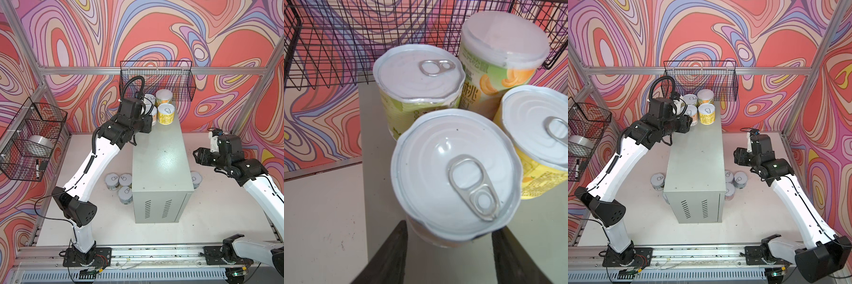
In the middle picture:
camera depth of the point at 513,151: 88 mm
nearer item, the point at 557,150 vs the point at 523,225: The point at 557,150
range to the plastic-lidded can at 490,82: 125 mm
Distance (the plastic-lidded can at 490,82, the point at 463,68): 28 mm
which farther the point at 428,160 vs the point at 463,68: The point at 463,68
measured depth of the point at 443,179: 81 mm
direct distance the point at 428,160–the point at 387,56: 104 mm
